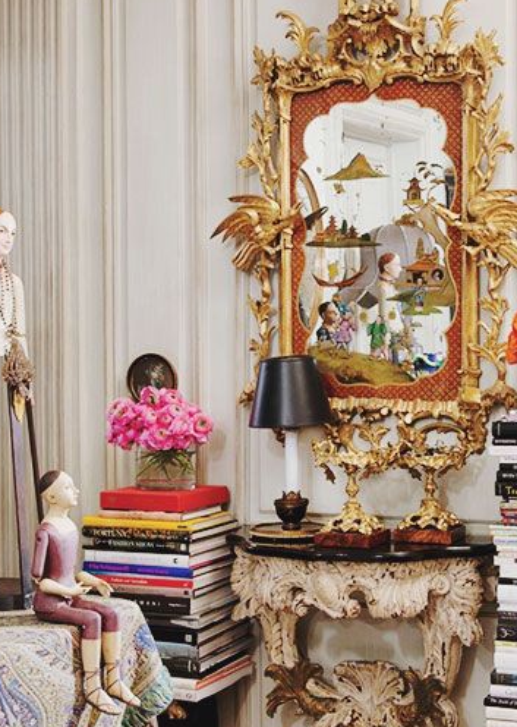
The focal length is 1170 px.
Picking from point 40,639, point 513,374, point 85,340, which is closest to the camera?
point 40,639

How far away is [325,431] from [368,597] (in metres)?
0.61

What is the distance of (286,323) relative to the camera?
3854 millimetres

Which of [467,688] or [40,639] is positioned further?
[467,688]

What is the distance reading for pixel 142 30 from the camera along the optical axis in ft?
13.6

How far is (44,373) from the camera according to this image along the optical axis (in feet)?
13.9

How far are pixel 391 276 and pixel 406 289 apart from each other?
2.5 inches

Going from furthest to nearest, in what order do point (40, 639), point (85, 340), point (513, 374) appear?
point (85, 340), point (513, 374), point (40, 639)

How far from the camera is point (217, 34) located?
4028mm

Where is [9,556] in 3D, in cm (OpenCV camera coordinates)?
(-89, 69, 423)

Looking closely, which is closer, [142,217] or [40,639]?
[40,639]

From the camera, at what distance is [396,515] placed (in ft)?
12.2

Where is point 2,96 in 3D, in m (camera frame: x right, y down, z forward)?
(-0.93, -0.97, 4.34)

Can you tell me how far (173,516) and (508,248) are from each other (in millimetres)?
1327

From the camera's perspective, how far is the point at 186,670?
3602mm

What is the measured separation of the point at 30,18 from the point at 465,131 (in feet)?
5.59

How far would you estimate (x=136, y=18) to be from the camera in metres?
4.16

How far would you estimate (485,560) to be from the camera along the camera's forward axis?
139 inches

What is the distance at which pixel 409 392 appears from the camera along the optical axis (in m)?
3.68

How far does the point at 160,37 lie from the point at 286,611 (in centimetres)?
202

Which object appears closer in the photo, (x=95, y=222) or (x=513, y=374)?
(x=513, y=374)

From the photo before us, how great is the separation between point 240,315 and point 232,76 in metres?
0.81

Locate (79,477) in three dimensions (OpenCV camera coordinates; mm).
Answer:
(-639, 407, 4234)
